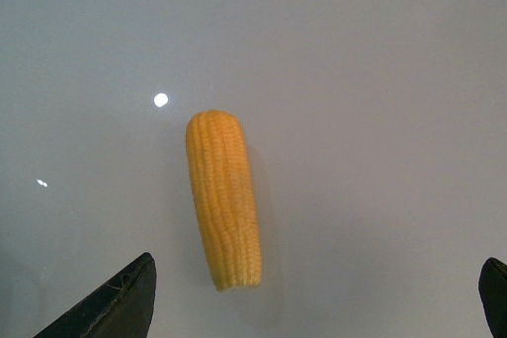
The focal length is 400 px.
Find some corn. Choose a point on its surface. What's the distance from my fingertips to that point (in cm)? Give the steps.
Where the fingertips would meet: at (315, 270), depth: about 10.0 cm
Corn: at (224, 199), depth: about 30.0 cm
Ahead = object depth - fingertip depth = 30.0 - 10.0 = 20.0 cm
Right of the fingertips: about -5.4 cm
Down from the fingertips: about -0.9 cm
Straight-line distance = sqrt(ahead^2 + right^2 + down^2) = sqrt(20.0^2 + (-5.4)^2 + (-0.9)^2) = 20.7 cm
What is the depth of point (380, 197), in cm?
36.0
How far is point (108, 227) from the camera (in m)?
0.359
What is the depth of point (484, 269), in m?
0.097
